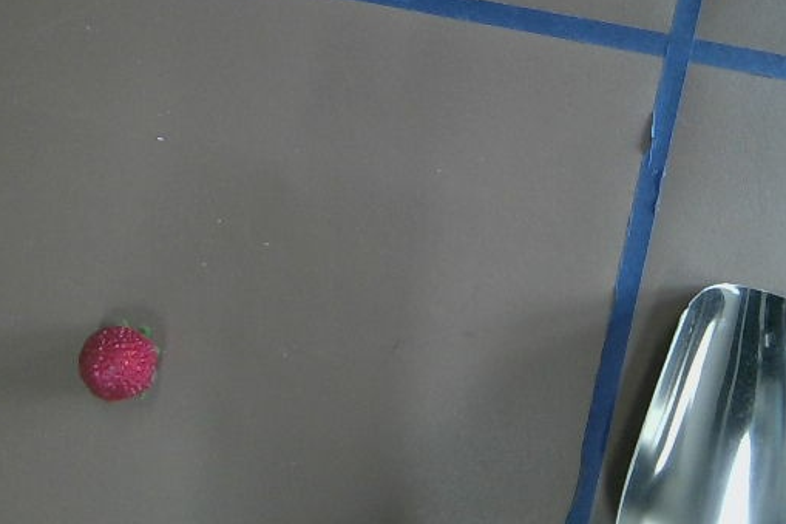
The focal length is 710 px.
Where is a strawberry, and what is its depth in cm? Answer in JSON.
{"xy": [118, 360], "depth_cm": 29.7}
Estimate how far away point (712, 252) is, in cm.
30.5
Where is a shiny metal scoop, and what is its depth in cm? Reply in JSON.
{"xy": [749, 472], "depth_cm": 29.2}
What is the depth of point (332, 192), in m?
0.31
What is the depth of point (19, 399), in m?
0.32
